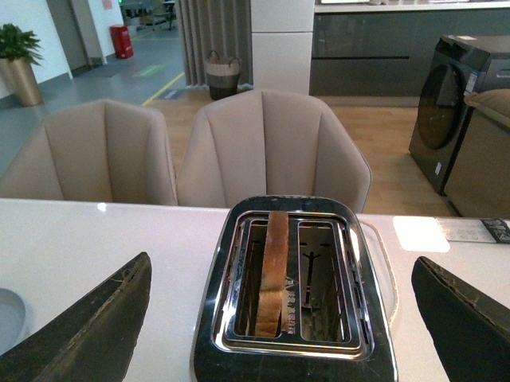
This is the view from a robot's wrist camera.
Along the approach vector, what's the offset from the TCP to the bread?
11.0 centimeters in the pointing direction.

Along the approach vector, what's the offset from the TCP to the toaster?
6.3 centimeters in the pointing direction.

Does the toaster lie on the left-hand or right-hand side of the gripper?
Right!

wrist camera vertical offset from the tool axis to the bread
I'd say 10.8 centimeters down.

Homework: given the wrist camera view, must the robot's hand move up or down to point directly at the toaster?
Down, as the camera sees it.

